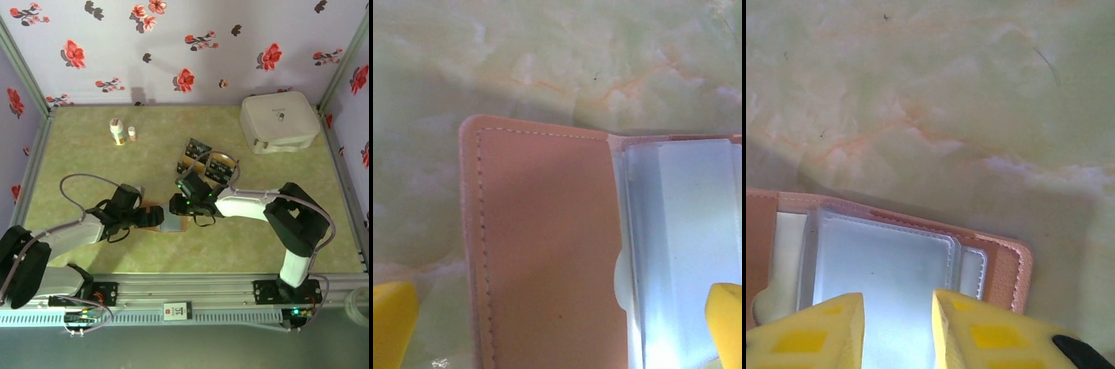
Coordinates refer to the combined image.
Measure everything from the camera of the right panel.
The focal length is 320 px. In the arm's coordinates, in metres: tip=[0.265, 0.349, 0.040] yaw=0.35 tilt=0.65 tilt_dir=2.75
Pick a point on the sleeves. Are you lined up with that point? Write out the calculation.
Sleeves: pixel (889, 266)
Where the gripper would land if lowered straight down: (921, 287)
Offset right in the picture ≈ -0.012 m
Offset up in the picture ≈ 0.006 m
Picture right, in the arm's axes = (cos(yaw), sin(yaw)) = (cos(0.35), sin(0.35)) = (0.939, 0.343)
Picture up, in the arm's axes = (-sin(yaw), cos(yaw)) = (-0.343, 0.939)
Move = offset right × picture right + offset up × picture up = -0.012 × (0.939, 0.343) + 0.006 × (-0.343, 0.939) = (-0.013, 0.002) m
New position = tip + move = (0.265, 0.349) + (-0.013, 0.002) = (0.252, 0.351) m
Distance to move = √((-0.013)² + 0.002²) = 0.013 m
Lined up (within 0.02 m)? 0.013 < 0.02, so yes
